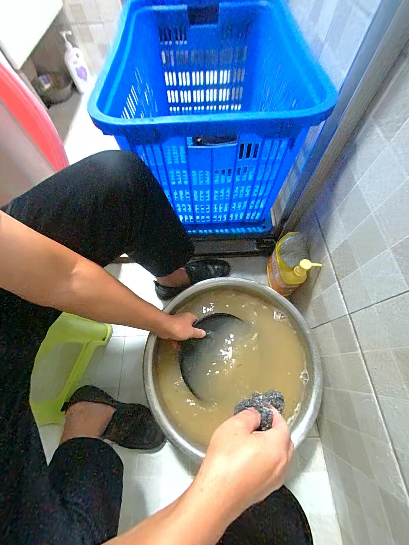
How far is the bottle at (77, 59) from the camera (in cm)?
118.6
